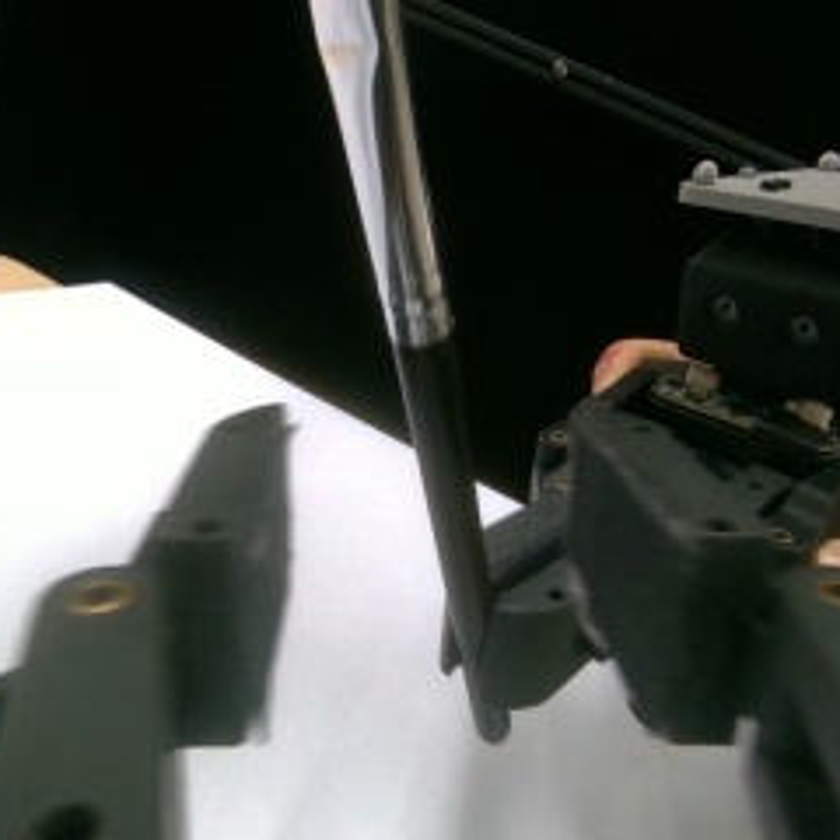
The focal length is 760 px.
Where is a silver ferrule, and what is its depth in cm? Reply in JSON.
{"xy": [414, 306], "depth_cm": 8.4}
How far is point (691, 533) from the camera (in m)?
0.072
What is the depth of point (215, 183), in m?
1.234
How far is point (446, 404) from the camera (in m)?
0.098
